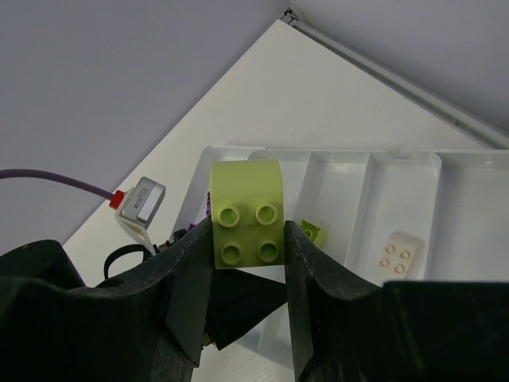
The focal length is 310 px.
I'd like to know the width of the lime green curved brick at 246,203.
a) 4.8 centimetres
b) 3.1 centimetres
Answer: b
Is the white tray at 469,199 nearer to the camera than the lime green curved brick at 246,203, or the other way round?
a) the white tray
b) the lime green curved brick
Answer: b
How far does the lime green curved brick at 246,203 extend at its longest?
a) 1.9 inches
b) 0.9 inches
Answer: a
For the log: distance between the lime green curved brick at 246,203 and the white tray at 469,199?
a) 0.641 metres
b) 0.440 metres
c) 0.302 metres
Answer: c
